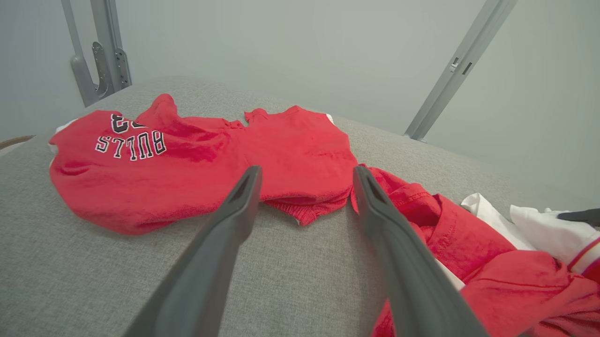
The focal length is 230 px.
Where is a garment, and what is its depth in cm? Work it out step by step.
Pixel: (146, 171)
Edge pixels: (49, 169), (351, 153)
Apparent size = √((351 - 49)² + (169 - 153)²) = 302 px
Physical size ≈ 28.0 cm
Depth = focal length × physical size / apparent size = 230 × 28.0 / 302 = 21.3 cm
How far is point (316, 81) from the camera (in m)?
0.71
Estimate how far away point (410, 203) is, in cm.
22.9
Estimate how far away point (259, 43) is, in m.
0.66
